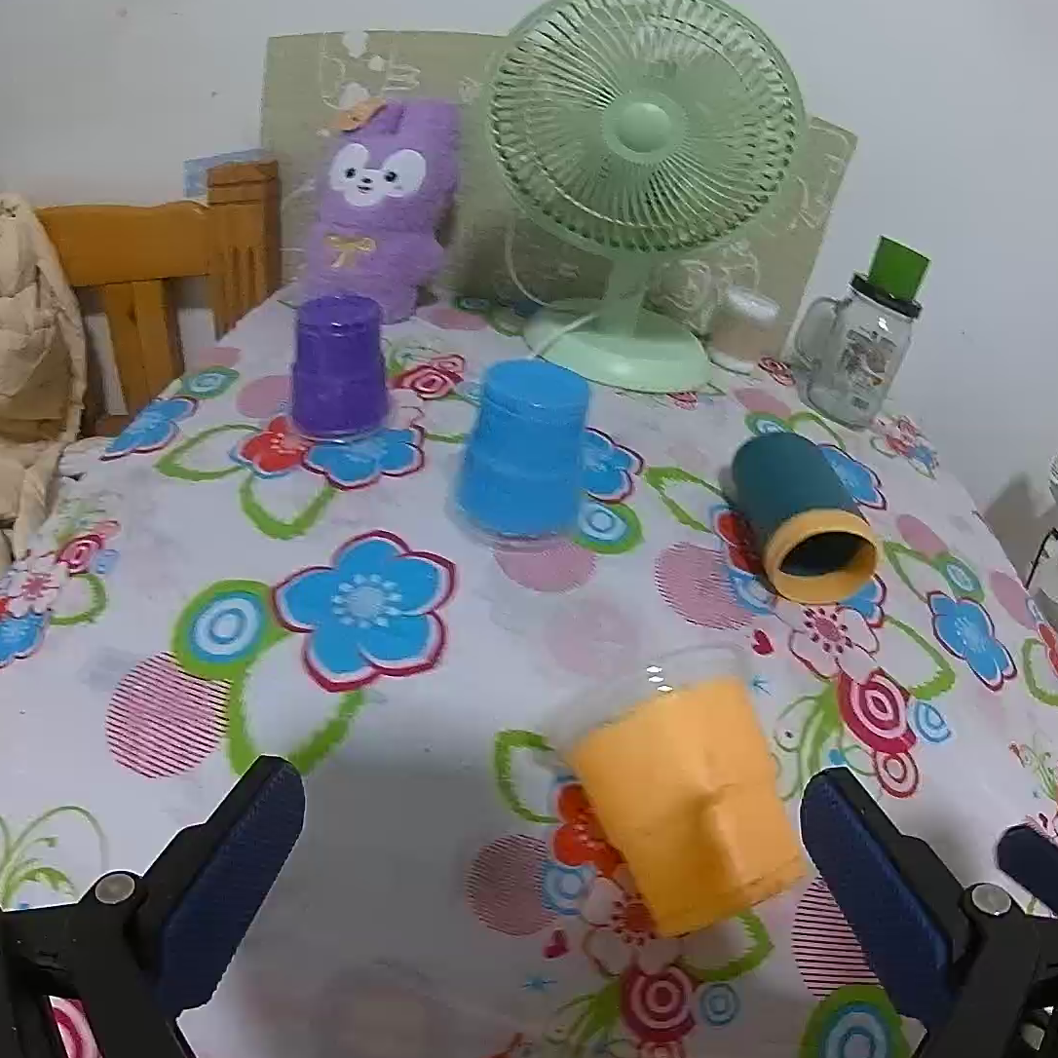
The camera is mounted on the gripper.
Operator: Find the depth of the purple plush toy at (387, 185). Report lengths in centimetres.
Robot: 42 centimetres
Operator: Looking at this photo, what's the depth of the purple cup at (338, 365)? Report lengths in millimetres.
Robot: 319 millimetres
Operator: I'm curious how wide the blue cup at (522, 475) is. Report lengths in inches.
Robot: 2 inches
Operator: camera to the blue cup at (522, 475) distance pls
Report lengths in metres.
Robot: 0.28 metres
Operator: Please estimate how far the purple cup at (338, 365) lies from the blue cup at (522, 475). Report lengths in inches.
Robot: 6 inches
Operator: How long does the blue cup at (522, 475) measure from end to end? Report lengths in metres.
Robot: 0.09 metres
